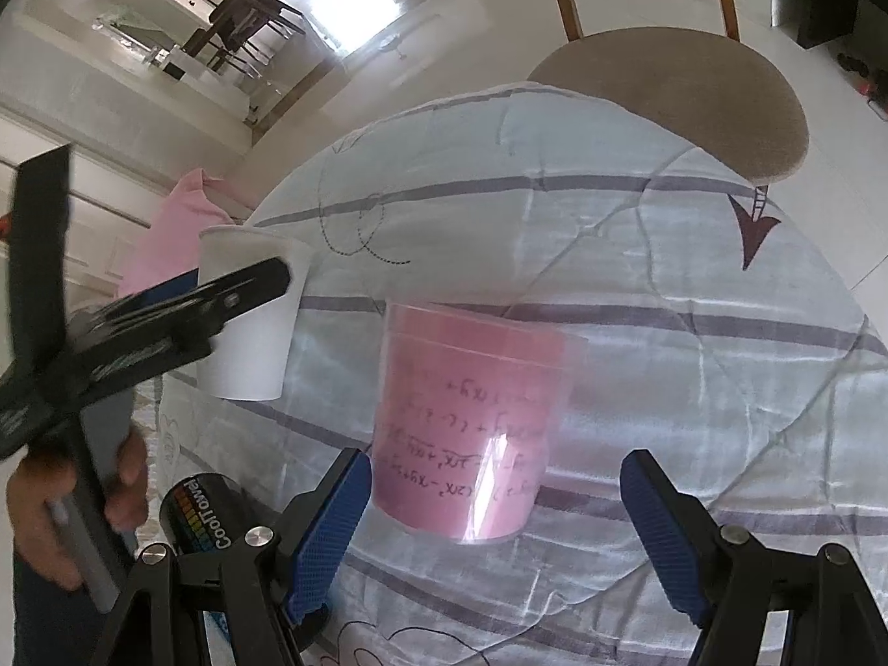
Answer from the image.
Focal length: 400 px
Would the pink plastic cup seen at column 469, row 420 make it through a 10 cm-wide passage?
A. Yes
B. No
A
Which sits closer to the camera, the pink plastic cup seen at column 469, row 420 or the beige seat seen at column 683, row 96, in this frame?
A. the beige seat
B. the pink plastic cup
B
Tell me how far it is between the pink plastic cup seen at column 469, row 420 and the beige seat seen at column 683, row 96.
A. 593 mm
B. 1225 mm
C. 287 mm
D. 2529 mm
A
